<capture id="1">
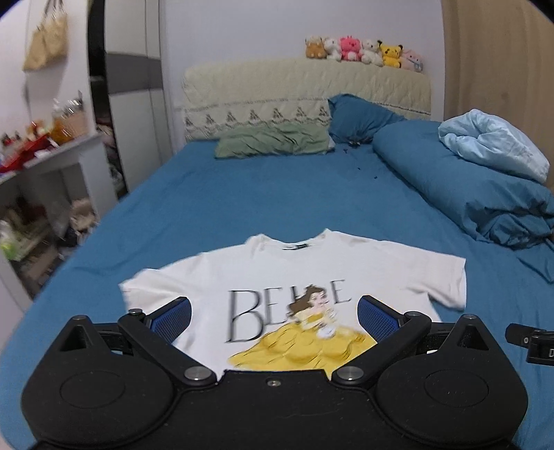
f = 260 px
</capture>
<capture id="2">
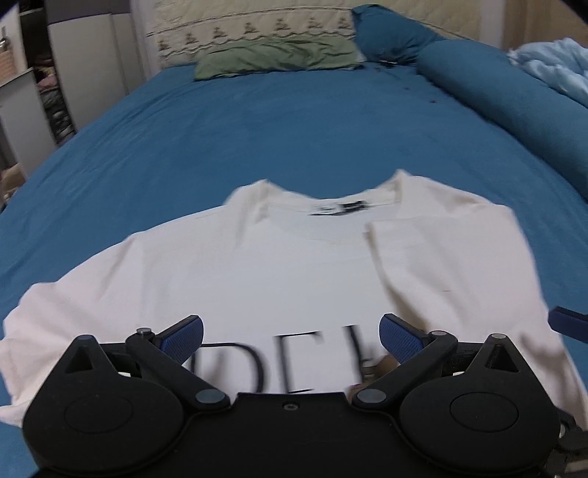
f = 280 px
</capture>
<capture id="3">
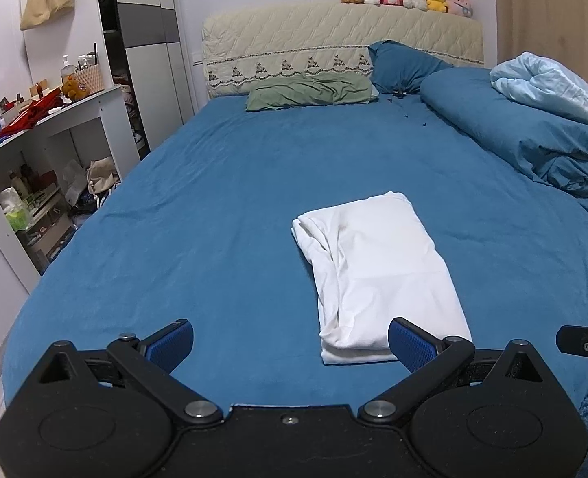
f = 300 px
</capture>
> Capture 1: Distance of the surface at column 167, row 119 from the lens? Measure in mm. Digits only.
1679
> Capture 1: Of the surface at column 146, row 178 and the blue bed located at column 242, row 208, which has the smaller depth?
blue bed located at column 242, row 208
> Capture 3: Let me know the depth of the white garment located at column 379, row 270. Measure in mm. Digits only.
426
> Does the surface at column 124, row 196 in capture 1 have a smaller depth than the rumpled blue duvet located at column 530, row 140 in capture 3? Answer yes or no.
No.
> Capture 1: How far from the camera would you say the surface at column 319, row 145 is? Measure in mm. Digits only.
1285
